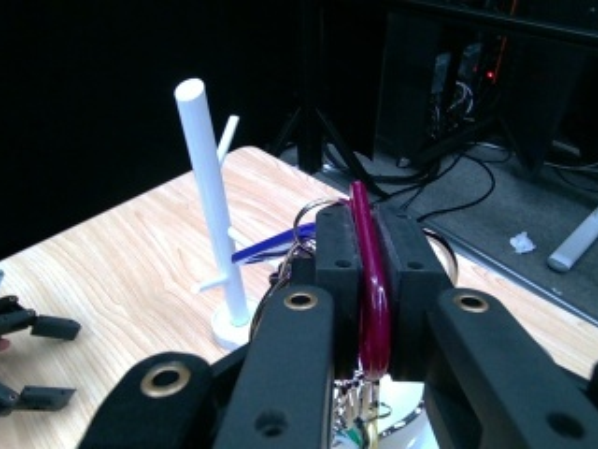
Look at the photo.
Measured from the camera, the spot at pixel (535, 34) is 86.2 centimetres away.
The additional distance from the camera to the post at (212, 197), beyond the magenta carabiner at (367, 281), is 23.8 centimetres.
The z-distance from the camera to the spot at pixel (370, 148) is 171.0 centimetres.
